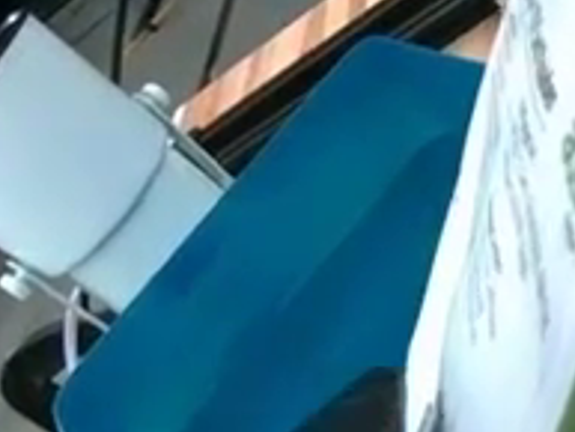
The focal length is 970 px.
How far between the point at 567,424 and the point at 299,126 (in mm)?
463

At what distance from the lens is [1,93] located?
1.537 ft

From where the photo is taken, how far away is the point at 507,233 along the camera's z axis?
0.088m

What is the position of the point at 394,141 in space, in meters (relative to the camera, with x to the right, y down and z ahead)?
(0.061, -0.041, 0.532)

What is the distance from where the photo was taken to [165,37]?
418.9 cm

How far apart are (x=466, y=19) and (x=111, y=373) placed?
11.53 inches

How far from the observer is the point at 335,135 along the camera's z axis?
0.521 m

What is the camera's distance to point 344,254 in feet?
1.739

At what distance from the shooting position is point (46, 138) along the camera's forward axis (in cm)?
48.1

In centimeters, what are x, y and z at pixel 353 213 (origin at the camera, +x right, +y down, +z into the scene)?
(3.8, -0.1, 53.6)

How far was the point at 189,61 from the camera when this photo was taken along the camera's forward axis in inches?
148.79

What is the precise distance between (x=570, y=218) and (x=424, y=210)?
0.441 metres

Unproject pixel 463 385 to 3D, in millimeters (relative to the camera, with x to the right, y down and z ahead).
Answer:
(17, 16, 89)

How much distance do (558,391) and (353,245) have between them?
47.1 centimetres

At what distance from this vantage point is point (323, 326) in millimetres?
501

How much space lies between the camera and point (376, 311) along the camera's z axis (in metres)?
0.474
